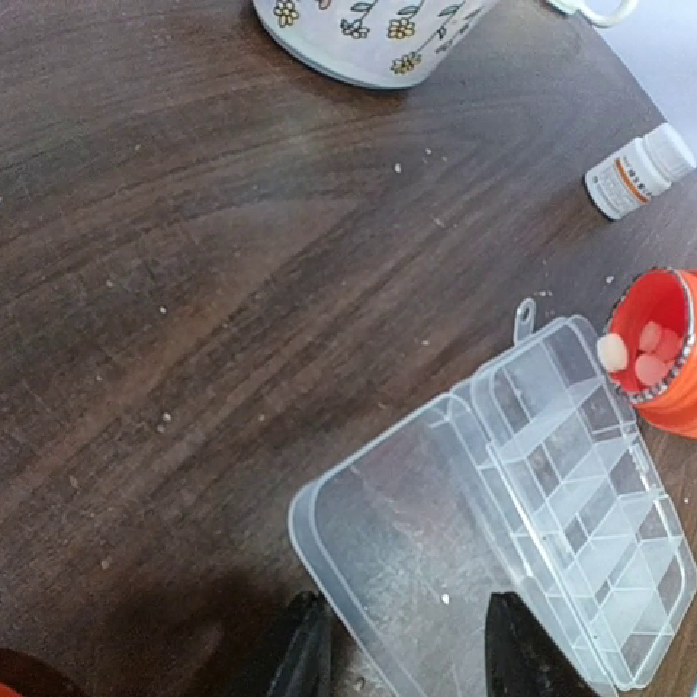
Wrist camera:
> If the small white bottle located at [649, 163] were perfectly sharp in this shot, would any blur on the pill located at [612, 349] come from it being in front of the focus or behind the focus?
In front of the focus.
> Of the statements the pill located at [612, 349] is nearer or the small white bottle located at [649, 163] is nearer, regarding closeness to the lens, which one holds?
The pill is nearer.
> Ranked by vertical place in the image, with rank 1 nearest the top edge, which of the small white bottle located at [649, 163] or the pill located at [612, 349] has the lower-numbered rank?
The small white bottle.
